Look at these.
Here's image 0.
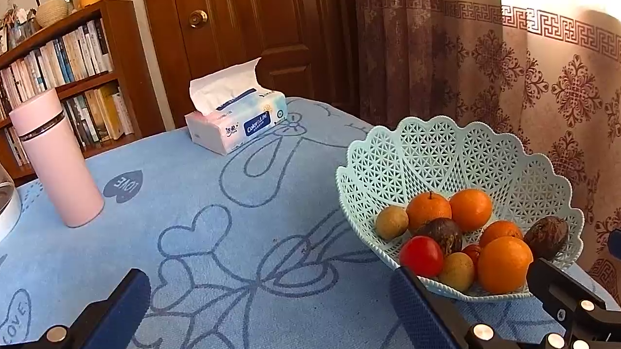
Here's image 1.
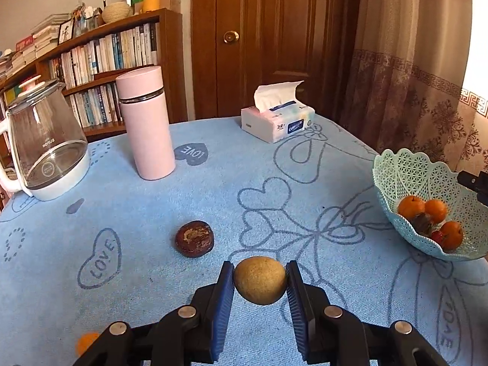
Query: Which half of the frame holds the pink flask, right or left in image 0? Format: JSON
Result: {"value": "left"}
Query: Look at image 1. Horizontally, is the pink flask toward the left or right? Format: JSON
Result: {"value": "left"}
